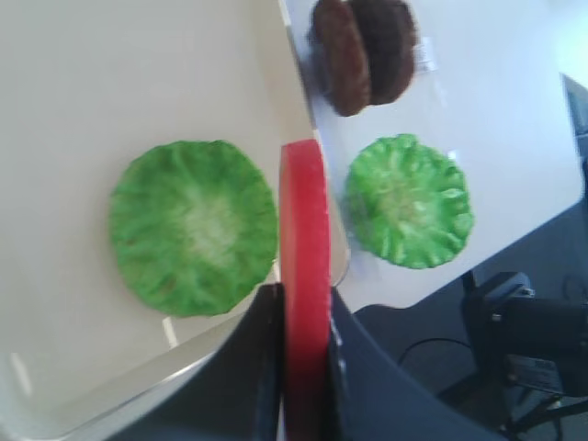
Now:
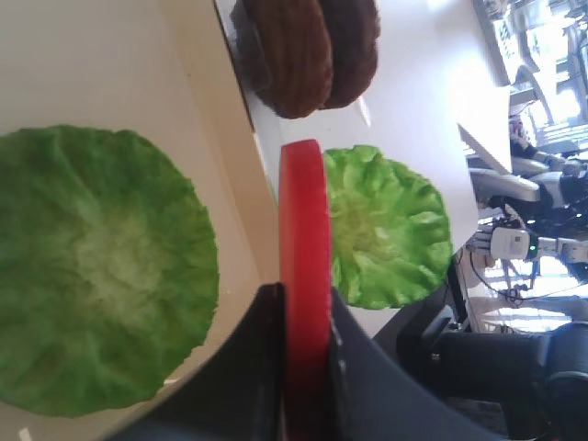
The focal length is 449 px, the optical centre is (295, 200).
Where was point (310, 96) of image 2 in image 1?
[354, 101]
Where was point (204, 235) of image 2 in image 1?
[268, 209]
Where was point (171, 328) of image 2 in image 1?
[244, 270]
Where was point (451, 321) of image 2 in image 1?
[523, 287]
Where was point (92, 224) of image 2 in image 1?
[194, 202]
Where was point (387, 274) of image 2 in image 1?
[424, 239]
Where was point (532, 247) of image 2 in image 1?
out of view
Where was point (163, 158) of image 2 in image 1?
[240, 156]
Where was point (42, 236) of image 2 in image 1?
[165, 209]
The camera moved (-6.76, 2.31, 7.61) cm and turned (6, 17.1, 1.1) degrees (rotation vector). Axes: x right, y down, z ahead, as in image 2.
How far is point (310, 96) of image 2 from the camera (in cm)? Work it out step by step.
Same point in image 1: (354, 101)
Lens distortion: small
Corrected for the turn = (354, 101) rotated by (-6, -17.1, -1.1) degrees = (218, 149)
Parallax in x = 218 − 310 = -92 px
Pixels from centre = 218 − 295 = -77 px
Depth = (focal length × move right − pixels from centre × move ahead) ÷ parallax = (449 × (-6.76) − (-77) × 7.61) ÷ (-92) = (-3035.24 − (-585.97)) ÷ (-92) = -2449.27 ÷ (-92) = 26.6 cm
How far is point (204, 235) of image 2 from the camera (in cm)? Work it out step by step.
Same point in image 1: (268, 209)
Lens distortion: small
Corrected for the turn = (268, 209) rotated by (-6, -17.1, -1.1) degrees = (127, 261)
Parallax in x = 127 − 204 = -77 px
Pixels from centre = 127 − 295 = -168 px
Depth = (focal length × move right − pixels from centre × move ahead) ÷ parallax = (449 × (-6.76) − (-168) × 7.61) ÷ (-77) = (-3035.24 − (-1278.48)) ÷ (-77) = -1756.76 ÷ (-77) = 22.8 cm
